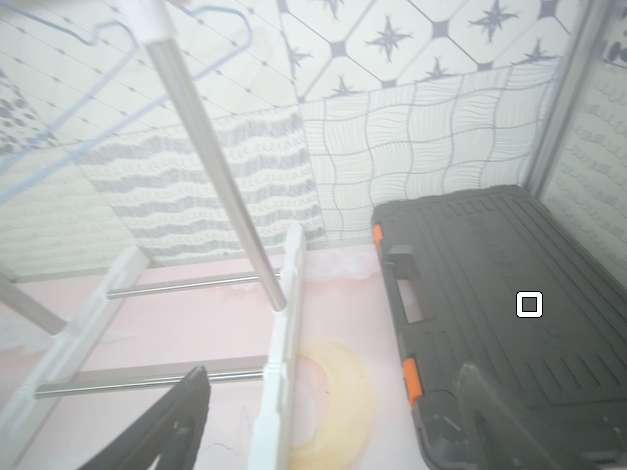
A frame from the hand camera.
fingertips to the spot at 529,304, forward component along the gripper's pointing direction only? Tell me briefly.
I'd say 18.8 cm.
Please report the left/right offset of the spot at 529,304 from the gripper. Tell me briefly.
From here, 23.9 cm right.
